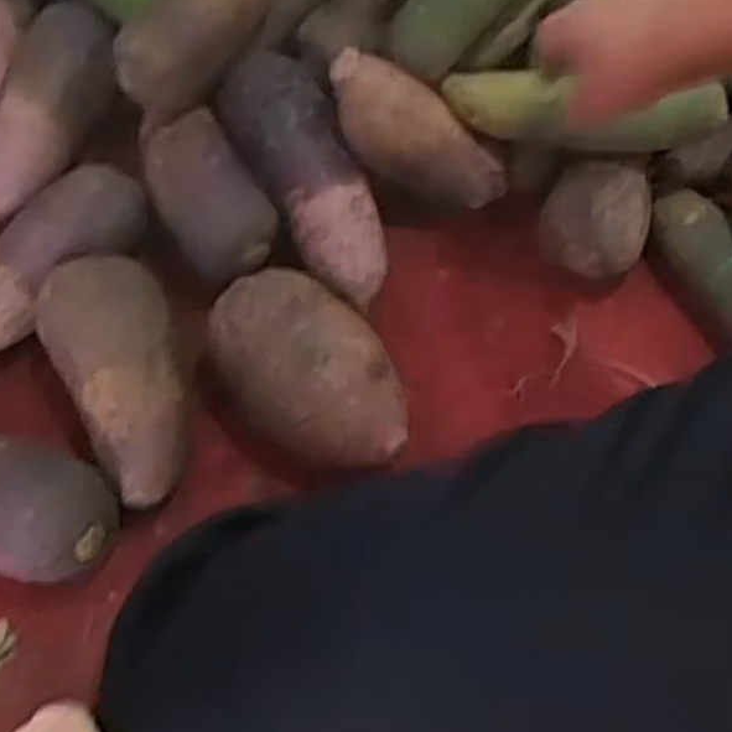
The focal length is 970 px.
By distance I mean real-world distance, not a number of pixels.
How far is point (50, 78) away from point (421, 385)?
0.357 meters

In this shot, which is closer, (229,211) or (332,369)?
(332,369)

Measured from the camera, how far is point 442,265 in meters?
0.745

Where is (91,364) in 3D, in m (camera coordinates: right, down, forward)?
(-0.179, 0.000, 0.642)

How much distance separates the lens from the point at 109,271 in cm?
66.7

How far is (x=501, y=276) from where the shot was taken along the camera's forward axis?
74.0cm

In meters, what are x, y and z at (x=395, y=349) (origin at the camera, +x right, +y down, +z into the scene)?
(0.022, -0.012, 0.724)

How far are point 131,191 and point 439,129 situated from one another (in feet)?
0.742

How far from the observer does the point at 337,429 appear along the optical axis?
0.630 meters

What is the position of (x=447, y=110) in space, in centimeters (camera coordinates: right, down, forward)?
(5.8, -18.0, 69.1)

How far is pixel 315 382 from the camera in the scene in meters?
0.616

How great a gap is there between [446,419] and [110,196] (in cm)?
28.8

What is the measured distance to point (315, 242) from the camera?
26.86 inches

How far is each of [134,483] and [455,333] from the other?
0.845ft

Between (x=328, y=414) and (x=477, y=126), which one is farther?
(x=477, y=126)

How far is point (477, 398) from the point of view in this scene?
0.706 meters

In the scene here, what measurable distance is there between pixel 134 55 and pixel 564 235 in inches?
12.40

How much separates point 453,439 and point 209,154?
26.6 cm

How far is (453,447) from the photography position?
0.685m

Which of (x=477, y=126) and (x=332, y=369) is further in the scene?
(x=477, y=126)

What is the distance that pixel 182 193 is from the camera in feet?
2.309
